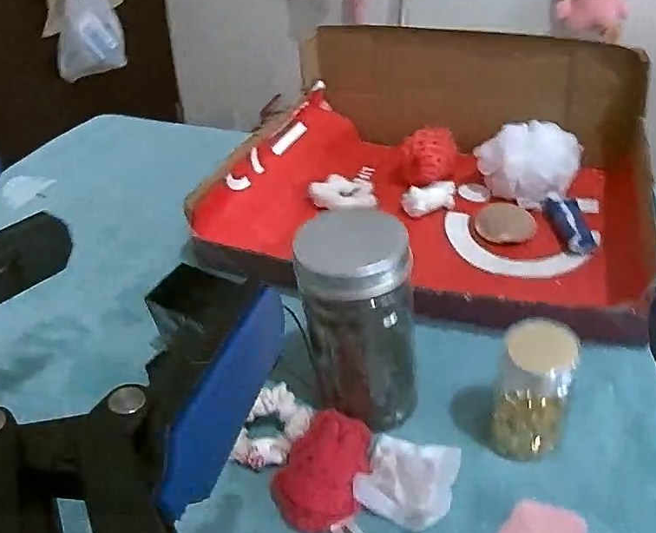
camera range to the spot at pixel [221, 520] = 0.28 m
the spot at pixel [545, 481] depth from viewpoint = 0.27 m
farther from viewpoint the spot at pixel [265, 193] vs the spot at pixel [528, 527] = the spot at pixel [265, 193]
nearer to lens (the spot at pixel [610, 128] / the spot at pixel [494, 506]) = the spot at pixel [494, 506]
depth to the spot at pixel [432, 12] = 1.32 m
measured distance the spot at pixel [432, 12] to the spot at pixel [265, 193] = 1.08 m
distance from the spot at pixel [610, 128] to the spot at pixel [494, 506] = 0.40 m
